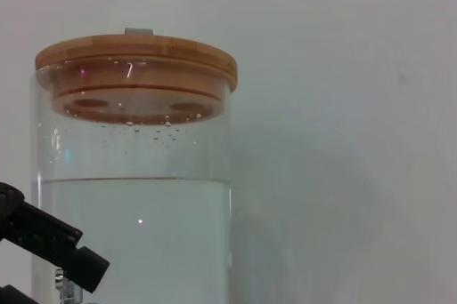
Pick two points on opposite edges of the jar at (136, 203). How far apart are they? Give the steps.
Real size ≈ 13.8 cm
Opposite edges: (36, 203), (229, 203)
Size in the image = 229 - 36 = 193 px
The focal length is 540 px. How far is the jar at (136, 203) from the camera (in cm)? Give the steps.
Depth = focal length · real size / size in the image = 540 · 13.8 / 193 = 38.6 cm
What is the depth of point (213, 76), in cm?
38.0
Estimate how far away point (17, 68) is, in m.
0.725
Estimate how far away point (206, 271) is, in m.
0.376
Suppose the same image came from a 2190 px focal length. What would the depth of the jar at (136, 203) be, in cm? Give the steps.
Depth = focal length · real size / size in the image = 2190 · 13.8 / 193 = 156.6 cm
